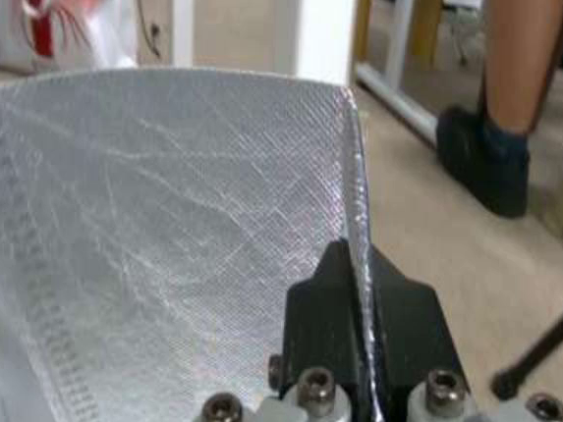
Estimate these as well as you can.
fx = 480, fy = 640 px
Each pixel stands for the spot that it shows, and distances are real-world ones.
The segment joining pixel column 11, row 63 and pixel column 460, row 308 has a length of 110.5 cm.
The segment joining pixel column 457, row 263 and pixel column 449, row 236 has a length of 7.4 cm.
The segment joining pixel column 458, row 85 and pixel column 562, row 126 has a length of 36.3 cm.
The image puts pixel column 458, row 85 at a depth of 170.3 cm.
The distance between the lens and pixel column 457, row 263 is 79.2 cm.
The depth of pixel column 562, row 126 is 149.7 cm.
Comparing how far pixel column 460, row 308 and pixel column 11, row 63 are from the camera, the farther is pixel column 11, row 63.
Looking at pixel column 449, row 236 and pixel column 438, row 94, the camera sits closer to pixel column 449, row 236.
